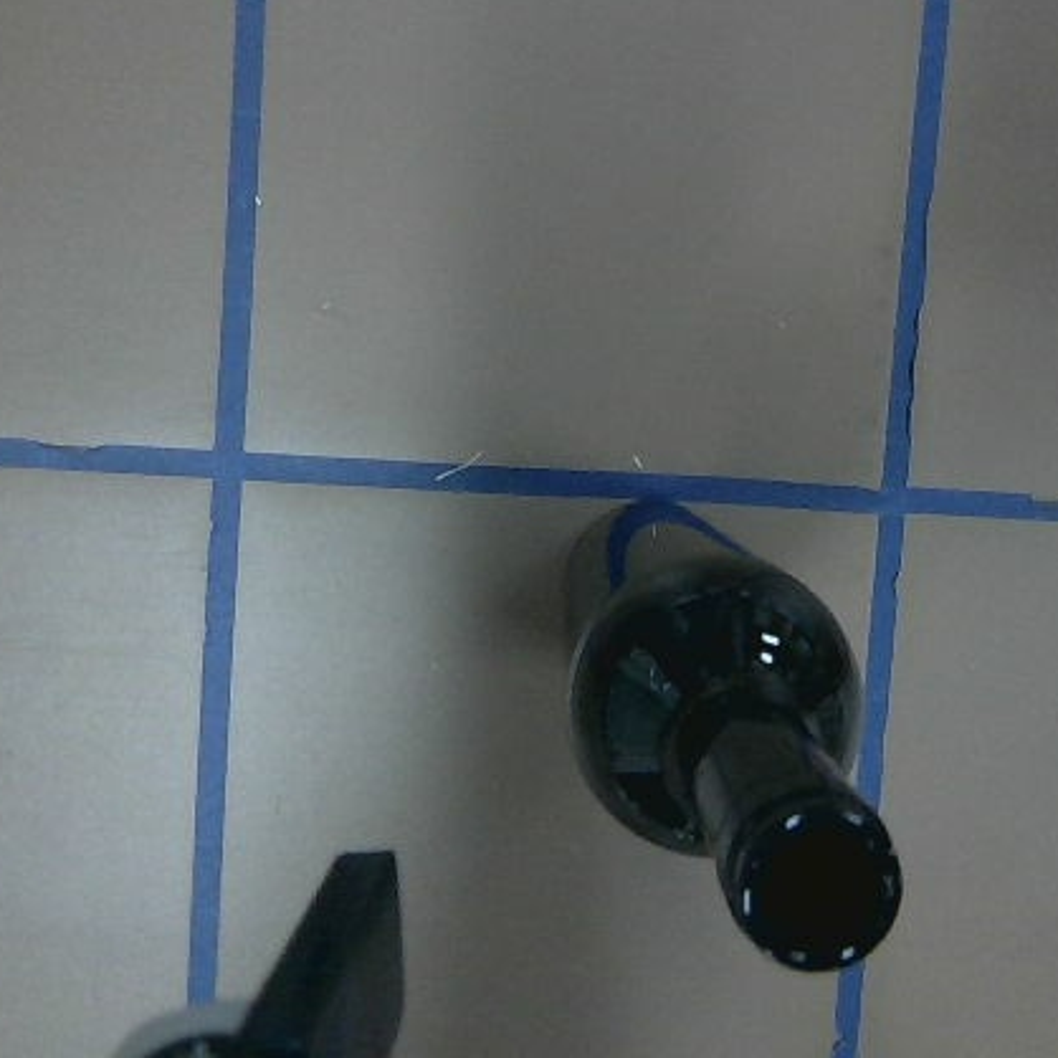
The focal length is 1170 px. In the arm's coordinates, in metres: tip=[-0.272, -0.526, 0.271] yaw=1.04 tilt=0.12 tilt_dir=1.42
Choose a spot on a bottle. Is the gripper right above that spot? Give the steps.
Bottle: pixel (715, 679)
Spot straight below the gripper: (667, 691)
Gap right in the image: about 0.010 m
Gap up in the image: about 0.003 m
Image right, in the arm's axes = (cos(yaw), sin(yaw)) = (cos(1.04), sin(1.04)) = (0.506, 0.862)
Image up, in the arm's axes = (-sin(yaw), cos(yaw)) = (-0.862, 0.506)
Move = gap right * image right + gap up * image up = 0.010 * (0.506, 0.862) + 0.003 * (-0.862, 0.506) = (0.002, 0.010) m
New position = tip + move = (-0.272, -0.526) + (0.002, 0.010) = (-0.270, -0.516) m
Length of the move = sqrt(0.002^2 + 0.010^2) = 0.010 m
Lined up (within 0.02 m)? 0.010 < 0.02, so yes
